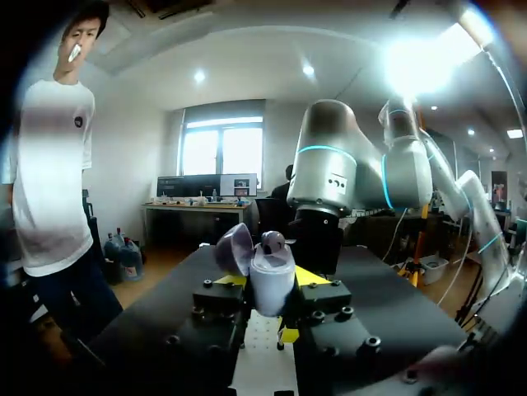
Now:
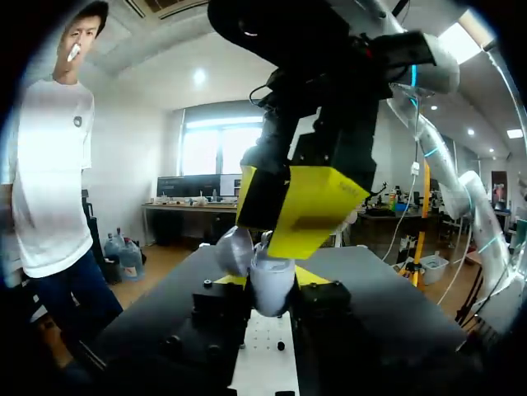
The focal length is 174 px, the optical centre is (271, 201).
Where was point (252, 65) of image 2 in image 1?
[252, 66]
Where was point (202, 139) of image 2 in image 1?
[203, 139]
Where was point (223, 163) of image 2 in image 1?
[223, 163]
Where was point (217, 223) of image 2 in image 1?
[217, 223]
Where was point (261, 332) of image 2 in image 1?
[261, 332]
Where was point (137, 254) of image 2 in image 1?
[137, 254]
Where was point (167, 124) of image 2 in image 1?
[167, 124]
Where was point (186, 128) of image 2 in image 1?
[186, 128]
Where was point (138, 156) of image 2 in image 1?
[138, 156]
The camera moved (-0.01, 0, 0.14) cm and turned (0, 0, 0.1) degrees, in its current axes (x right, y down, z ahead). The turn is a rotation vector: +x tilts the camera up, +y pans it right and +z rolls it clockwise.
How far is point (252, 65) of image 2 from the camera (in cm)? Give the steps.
In image 1: (252, 66)
Lens distortion: too large to triangulate
Depth ≈ 176.4 cm
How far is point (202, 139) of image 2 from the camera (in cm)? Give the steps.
In image 1: (203, 139)
Lens distortion: too large to triangulate
Depth ≈ 293.8 cm
